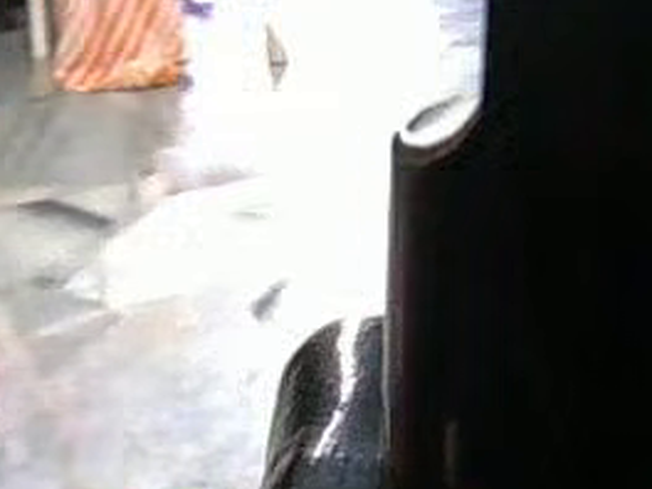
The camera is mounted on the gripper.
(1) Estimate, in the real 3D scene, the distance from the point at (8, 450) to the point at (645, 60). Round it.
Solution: Approximately 129 cm
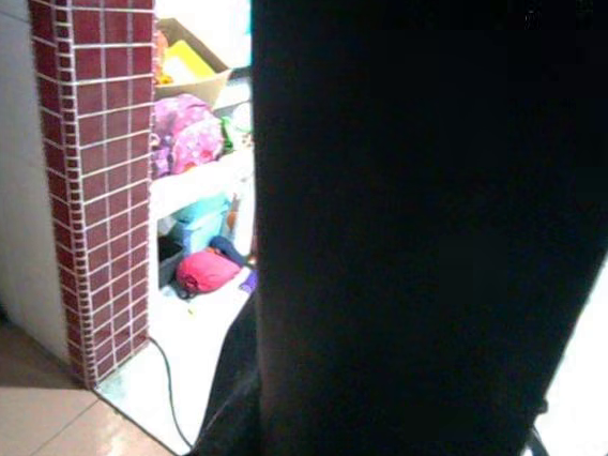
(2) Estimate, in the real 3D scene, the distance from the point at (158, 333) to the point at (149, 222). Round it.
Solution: Approximately 32 cm
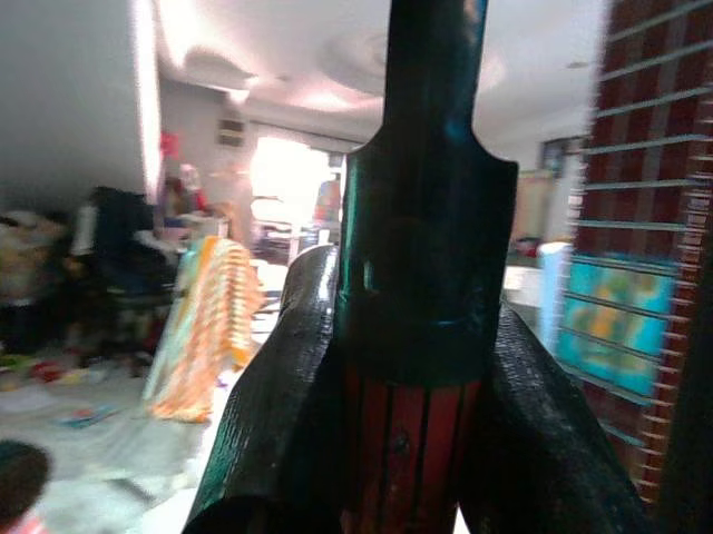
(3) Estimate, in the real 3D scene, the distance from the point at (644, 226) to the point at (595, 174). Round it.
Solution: Approximately 10 cm
